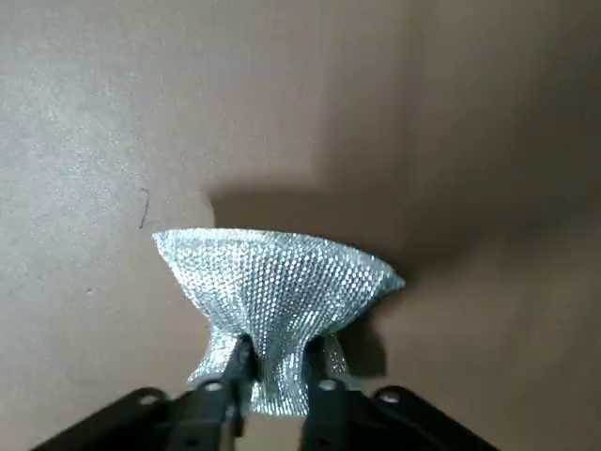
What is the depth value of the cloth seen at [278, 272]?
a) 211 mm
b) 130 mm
b) 130 mm
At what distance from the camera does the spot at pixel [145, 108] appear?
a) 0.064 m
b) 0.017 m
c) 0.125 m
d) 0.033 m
c) 0.125 m
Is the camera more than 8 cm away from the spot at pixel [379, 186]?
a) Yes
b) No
a) Yes
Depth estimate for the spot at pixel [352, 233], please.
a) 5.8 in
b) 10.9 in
a) 5.8 in
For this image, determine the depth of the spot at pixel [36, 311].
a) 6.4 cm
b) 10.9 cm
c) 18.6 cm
c) 18.6 cm
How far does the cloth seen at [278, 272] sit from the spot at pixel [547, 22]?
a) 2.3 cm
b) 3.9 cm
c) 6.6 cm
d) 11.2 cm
d) 11.2 cm
